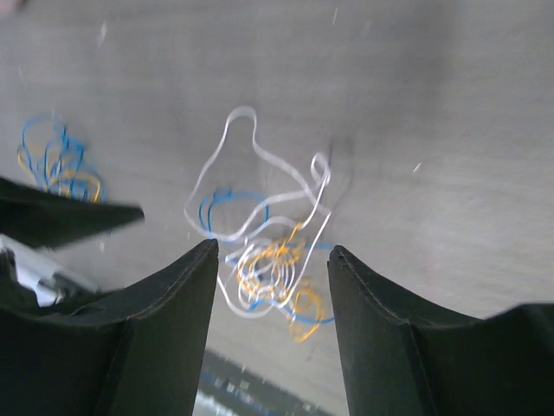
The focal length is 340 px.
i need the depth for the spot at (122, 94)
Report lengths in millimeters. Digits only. 338
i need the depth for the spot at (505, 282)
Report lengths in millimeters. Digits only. 219
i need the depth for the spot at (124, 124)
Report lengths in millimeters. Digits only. 355
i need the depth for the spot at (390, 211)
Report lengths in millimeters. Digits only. 241
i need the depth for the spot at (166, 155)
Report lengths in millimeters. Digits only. 340
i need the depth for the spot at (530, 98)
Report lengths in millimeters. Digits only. 177
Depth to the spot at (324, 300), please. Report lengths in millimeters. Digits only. 307
